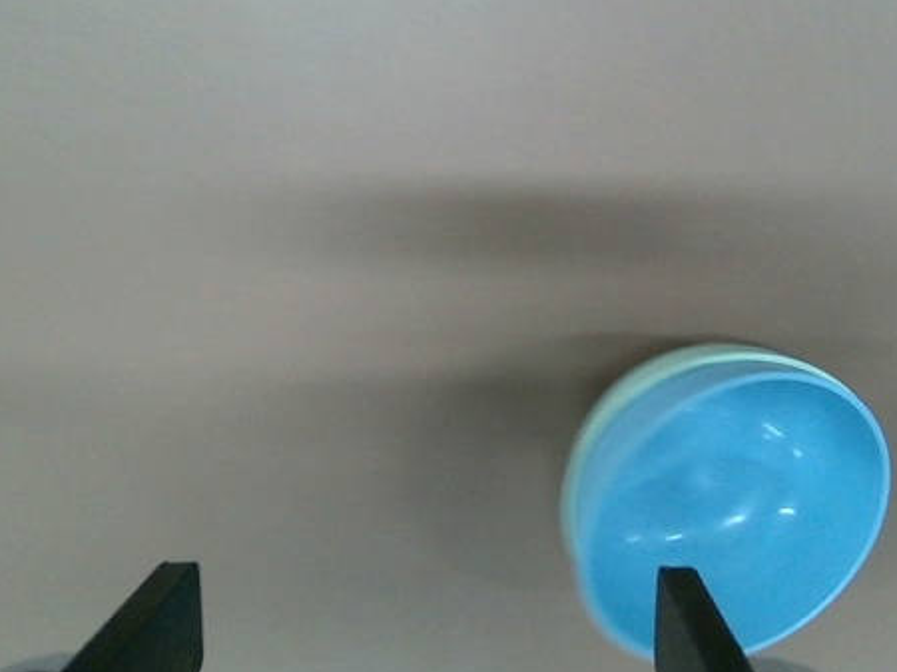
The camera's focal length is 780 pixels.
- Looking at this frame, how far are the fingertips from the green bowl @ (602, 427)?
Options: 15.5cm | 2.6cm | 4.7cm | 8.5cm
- 15.5cm
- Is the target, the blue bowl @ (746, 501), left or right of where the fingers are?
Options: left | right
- right
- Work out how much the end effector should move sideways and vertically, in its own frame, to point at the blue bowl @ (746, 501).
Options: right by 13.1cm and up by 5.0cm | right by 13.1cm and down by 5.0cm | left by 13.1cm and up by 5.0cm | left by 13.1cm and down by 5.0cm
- right by 13.1cm and down by 5.0cm
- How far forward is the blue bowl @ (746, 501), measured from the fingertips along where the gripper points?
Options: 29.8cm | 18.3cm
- 18.3cm
